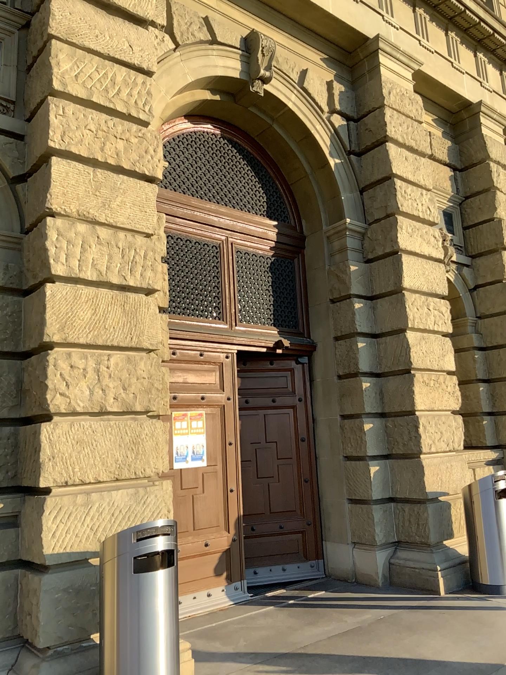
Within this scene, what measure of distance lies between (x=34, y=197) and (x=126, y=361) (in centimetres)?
161

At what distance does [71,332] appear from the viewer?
4.14 metres

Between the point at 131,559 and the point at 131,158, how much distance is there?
3194mm

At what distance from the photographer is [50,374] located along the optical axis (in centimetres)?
402

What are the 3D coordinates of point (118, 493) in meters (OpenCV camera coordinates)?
(-0.99, 1.21, 4.18)

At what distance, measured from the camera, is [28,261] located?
4648 millimetres

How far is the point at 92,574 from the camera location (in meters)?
3.91

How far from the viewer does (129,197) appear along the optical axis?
187 inches

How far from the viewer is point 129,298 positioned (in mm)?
4531

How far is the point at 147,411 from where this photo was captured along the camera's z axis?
446 centimetres

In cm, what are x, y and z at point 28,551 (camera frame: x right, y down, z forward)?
(-157, 156, 395)

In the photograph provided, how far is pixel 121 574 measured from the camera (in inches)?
135

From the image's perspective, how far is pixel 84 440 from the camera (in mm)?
4078

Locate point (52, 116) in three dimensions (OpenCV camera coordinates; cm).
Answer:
(-155, -167, 436)
